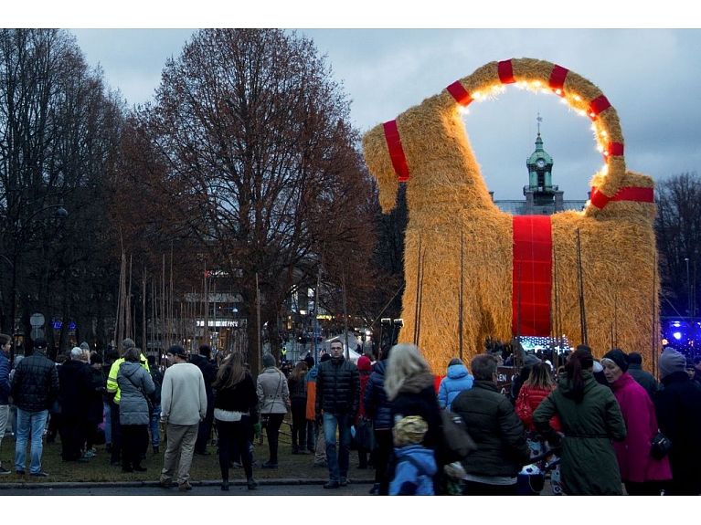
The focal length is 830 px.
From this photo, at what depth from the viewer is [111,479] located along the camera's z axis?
9.70 metres

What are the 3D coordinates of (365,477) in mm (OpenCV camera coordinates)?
(182, 2685, 10375)

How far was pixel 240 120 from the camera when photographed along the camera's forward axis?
24.0 metres

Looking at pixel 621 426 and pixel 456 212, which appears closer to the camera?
pixel 621 426

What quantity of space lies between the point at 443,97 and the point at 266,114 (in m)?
12.8

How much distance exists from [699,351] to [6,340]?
62.7 ft

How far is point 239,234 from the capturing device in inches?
933

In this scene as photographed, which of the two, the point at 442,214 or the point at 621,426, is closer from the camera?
the point at 621,426

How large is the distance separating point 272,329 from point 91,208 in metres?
13.4

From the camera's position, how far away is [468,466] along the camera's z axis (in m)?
5.71

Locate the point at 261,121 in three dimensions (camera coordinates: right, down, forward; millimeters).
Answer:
(-2509, -3983, 23579)

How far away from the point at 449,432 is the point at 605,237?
792cm

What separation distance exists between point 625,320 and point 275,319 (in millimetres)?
14426

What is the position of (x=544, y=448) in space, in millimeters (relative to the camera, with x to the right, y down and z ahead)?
(2138, 2057, 9194)

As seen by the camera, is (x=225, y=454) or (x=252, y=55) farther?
(x=252, y=55)

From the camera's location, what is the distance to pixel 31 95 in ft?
109

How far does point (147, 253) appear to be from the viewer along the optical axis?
25.5 meters

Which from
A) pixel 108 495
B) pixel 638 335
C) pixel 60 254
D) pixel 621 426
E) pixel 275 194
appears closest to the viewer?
pixel 621 426

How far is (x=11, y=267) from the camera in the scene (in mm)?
29678

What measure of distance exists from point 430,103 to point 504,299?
305 cm

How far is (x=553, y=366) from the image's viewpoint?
13.8 metres

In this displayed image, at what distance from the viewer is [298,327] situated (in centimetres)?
2831

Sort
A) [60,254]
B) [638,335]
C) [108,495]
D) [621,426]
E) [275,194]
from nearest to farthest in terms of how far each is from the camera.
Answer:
[621,426] < [108,495] < [638,335] < [275,194] < [60,254]
